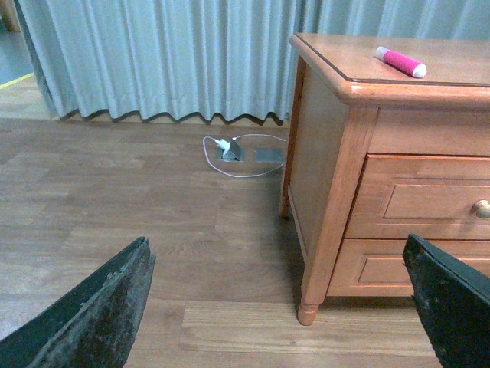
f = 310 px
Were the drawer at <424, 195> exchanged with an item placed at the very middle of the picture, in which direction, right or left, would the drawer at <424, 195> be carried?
Left.
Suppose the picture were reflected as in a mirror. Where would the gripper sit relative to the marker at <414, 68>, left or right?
Right.
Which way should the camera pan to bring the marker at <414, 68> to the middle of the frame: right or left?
Right.
